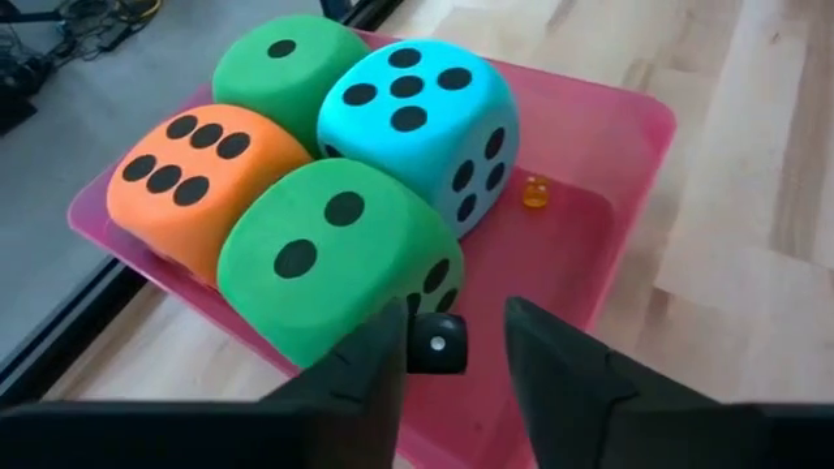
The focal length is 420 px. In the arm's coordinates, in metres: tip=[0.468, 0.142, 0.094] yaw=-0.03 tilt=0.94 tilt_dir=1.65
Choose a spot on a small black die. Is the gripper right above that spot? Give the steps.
Small black die: at (438, 345)
Where the gripper would land: (479, 404)
Gap right in the picture ≈ -0.005 m
Gap up in the picture ≈ -0.012 m (as if seen from straight overhead; perspective puts the point's pixel above the landing spot)
Picture right, in the arm's axes = (cos(yaw), sin(yaw)) = (cos(-0.03), sin(-0.03)) = (1.000, -0.030)
Picture up, in the arm's axes = (-sin(yaw), cos(yaw)) = (0.030, 1.000)
Move = gap right × picture right + gap up × picture up = -0.005 × (1.000, -0.030) + (-0.012) × (0.030, 1.000) = (-0.005, -0.012) m
New position = tip + move = (0.468, 0.142) + (-0.005, -0.012) = (0.463, 0.130) m
Distance to move = √((-0.005)² + (-0.012)²) = 0.013 m
Lined up (within 0.02 m)? 0.013 < 0.02, so yes
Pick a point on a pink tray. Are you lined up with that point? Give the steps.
Pink tray: at (626, 143)
Where the gripper would land: (479, 404)
Gap right in the picture ≈ 0.085 m
Gap up in the picture ≈ 0.113 m
Picture right, in the arm's axes = (cos(yaw), sin(yaw)) = (cos(-0.03), sin(-0.03)) = (1.000, -0.030)
Picture up, in the arm's axes = (-sin(yaw), cos(yaw)) = (0.030, 1.000)
Move = gap right × picture right + gap up × picture up = 0.085 × (1.000, -0.030) + 0.113 × (0.030, 1.000) = (0.088, 0.110) m
New position = tip + move = (0.468, 0.142) + (0.088, 0.110) = (0.556, 0.252) m
Distance to move = √(0.088² + 0.110²) = 0.141 m
Lined up (within 0.02 m)? 0.141 ≥ 0.02, so no
